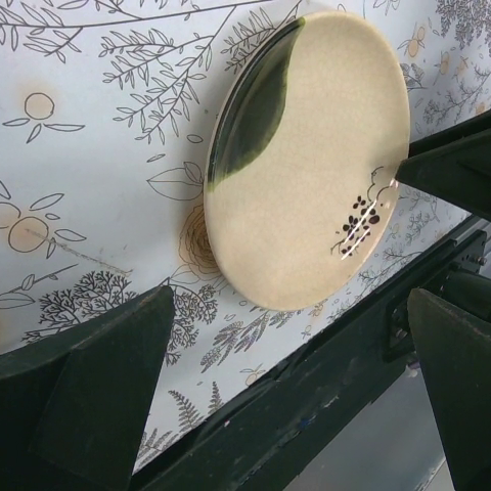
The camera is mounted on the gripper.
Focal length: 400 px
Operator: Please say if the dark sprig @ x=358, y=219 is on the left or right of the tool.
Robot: right
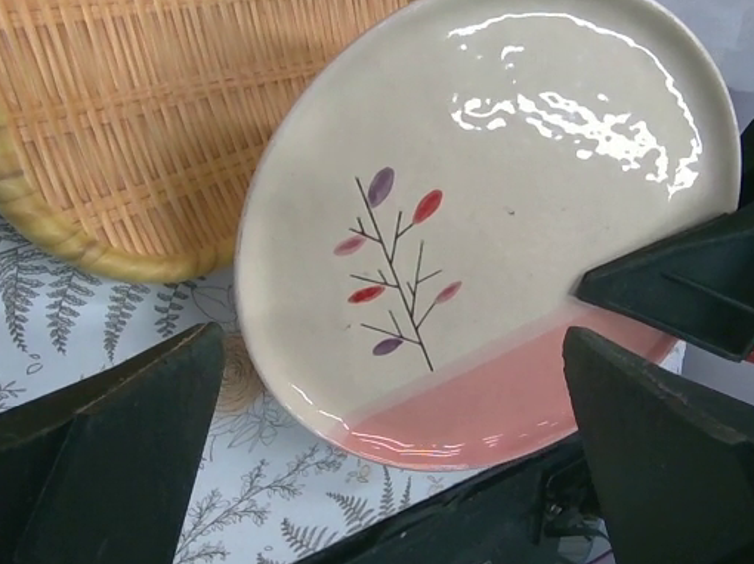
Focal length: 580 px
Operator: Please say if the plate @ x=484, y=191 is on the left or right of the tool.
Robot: right
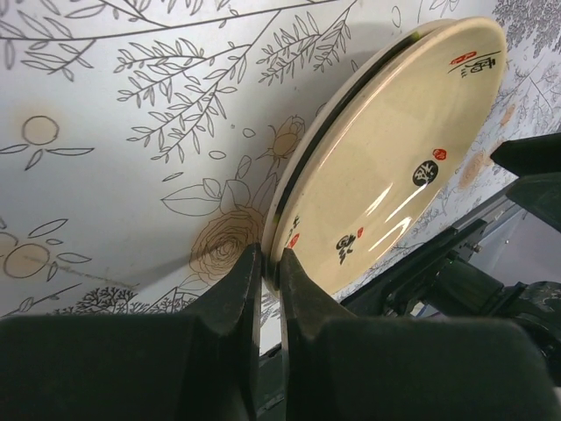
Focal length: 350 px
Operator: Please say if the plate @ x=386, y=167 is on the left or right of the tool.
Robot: right
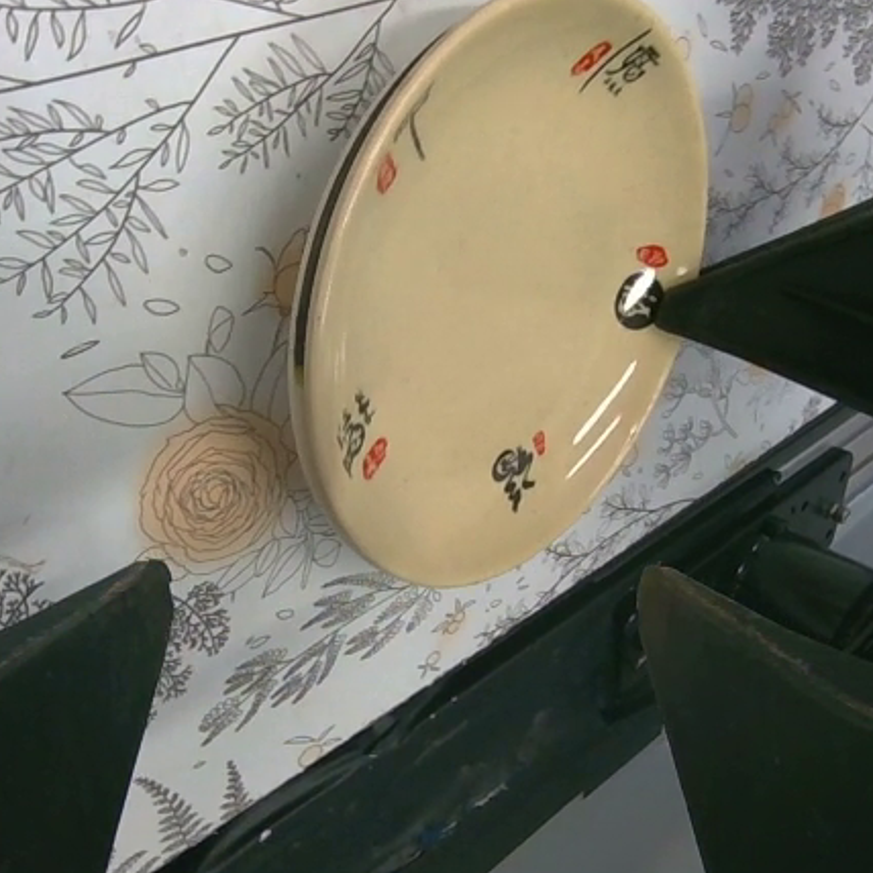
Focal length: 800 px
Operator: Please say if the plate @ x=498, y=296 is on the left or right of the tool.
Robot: right
